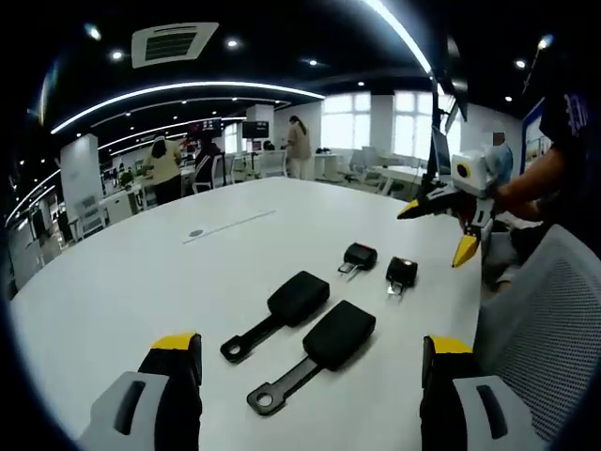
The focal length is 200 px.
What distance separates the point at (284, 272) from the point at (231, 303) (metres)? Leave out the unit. 0.108
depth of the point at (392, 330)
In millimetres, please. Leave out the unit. 224
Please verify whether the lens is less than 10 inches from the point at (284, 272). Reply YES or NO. NO
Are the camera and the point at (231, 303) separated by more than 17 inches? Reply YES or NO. NO
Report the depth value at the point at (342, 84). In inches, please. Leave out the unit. 138.5
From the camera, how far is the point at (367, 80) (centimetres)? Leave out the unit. 315.6
